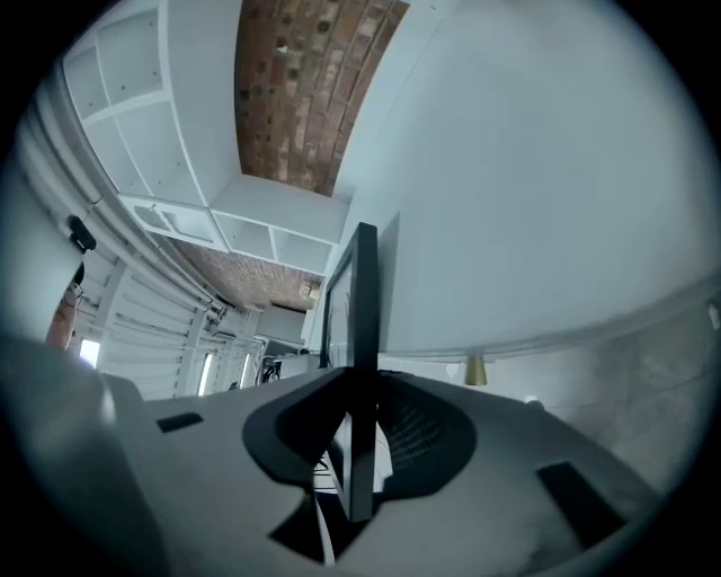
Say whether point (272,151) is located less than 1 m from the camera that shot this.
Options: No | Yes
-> Yes
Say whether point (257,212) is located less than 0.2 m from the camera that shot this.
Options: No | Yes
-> No
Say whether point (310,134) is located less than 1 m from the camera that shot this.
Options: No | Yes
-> Yes
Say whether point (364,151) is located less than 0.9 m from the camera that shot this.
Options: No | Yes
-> Yes
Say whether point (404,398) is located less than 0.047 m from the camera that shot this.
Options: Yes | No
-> No
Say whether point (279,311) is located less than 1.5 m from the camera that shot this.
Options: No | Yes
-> No
